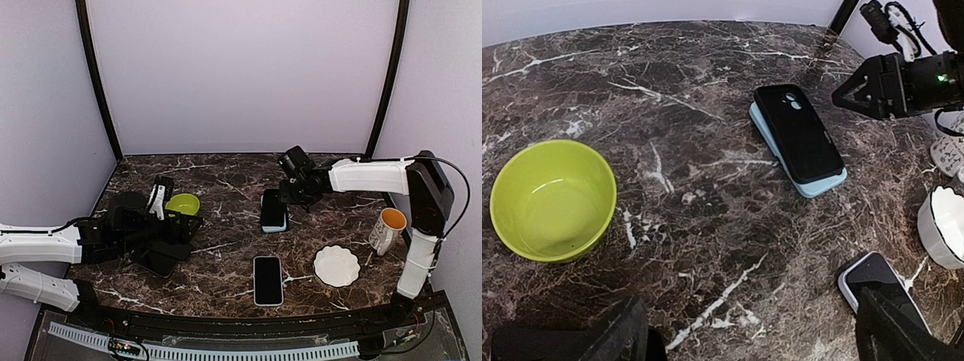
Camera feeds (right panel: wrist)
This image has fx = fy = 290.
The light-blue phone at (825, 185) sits 276 mm from the gripper's fingertips.
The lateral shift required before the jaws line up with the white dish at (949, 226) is 329 mm right.
